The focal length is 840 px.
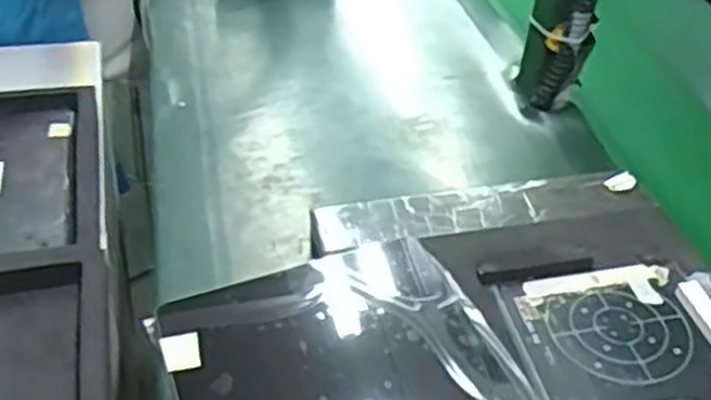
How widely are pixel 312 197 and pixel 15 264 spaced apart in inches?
10.15

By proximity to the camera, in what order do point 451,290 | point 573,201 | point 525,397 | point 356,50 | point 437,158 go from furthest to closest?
point 356,50
point 437,158
point 573,201
point 451,290
point 525,397

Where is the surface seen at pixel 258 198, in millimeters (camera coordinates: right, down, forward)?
(-76, -3, 665)

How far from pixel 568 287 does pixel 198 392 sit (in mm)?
255

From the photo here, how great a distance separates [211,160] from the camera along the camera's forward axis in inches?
27.93

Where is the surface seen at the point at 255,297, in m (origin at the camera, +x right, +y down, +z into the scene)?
(-0.058, 0.056, 0.498)

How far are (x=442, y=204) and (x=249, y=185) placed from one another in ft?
0.52

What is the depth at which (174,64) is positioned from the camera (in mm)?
806

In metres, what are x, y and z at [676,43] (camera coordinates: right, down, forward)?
(0.383, -0.187, 0.973)

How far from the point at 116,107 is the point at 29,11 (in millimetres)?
300

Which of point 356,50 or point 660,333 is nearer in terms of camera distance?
point 660,333

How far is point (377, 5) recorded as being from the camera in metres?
0.95

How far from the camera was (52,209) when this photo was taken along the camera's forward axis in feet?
2.61

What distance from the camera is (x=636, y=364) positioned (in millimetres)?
511

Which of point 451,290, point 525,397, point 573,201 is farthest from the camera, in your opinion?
point 573,201

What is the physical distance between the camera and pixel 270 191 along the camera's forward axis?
0.67 meters

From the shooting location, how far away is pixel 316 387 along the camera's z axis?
0.45 metres

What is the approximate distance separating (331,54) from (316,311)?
0.42 metres

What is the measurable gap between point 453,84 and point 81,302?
0.39 meters

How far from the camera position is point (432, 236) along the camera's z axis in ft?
1.99

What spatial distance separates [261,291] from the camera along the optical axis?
504mm

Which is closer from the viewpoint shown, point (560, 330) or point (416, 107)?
point (560, 330)

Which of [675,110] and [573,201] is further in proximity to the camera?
[675,110]
